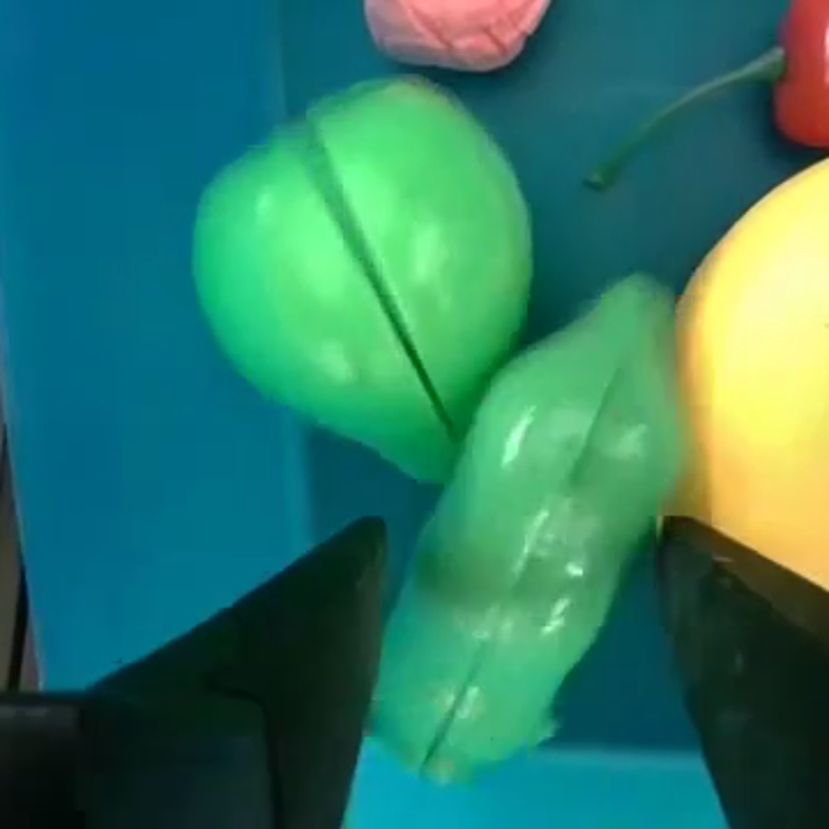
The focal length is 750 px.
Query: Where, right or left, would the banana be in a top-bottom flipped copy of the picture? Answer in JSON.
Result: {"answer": "right"}
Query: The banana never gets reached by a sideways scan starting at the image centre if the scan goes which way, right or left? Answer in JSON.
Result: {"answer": "left"}
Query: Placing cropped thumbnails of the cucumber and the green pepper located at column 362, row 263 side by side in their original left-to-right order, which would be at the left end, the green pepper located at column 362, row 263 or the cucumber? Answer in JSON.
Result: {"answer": "the green pepper"}
